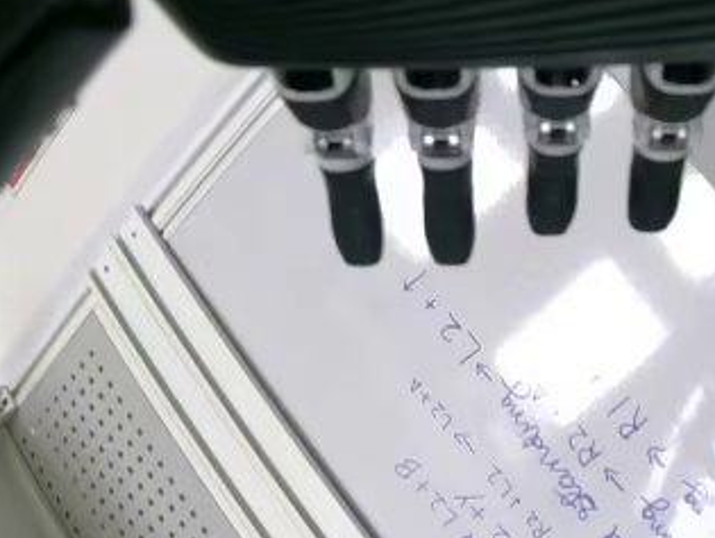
- Okay, the spot at <695, 400> versus the spot at <287, 309>: which one's closer to the camera?
- the spot at <695, 400>
- Quick one: depth of the whiteboard located at <568, 407>?
- 0.780 m
- Does the camera see the spot at <670, 484> at a greater distance than the spot at <430, 316>?
- nope
- is the camera less than 2.1 m away from the spot at <466, 291>
- yep
- Estimate depth: the spot at <616, 393>.
- 0.760 m
